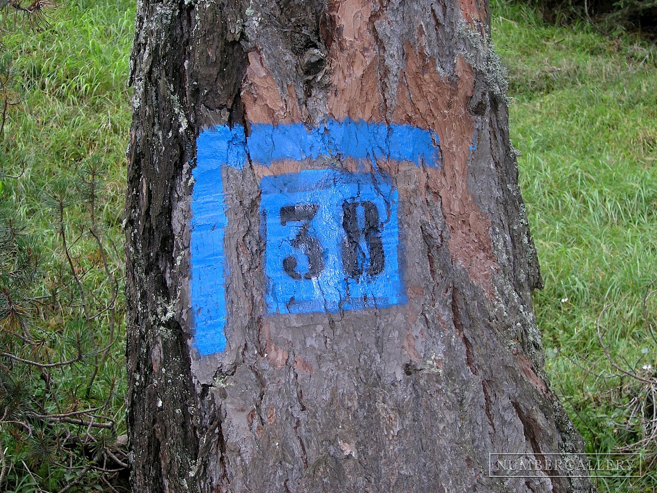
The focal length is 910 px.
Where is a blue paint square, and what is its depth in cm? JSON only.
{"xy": [330, 242], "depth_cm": 109.5}
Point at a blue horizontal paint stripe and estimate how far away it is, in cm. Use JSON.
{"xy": [316, 144], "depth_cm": 108.8}
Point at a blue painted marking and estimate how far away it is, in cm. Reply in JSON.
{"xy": [319, 227], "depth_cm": 109.2}
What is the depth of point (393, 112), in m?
1.102
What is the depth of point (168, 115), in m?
1.098
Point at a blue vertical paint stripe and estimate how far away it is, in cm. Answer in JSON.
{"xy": [209, 242], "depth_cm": 108.9}
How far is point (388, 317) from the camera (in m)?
1.108
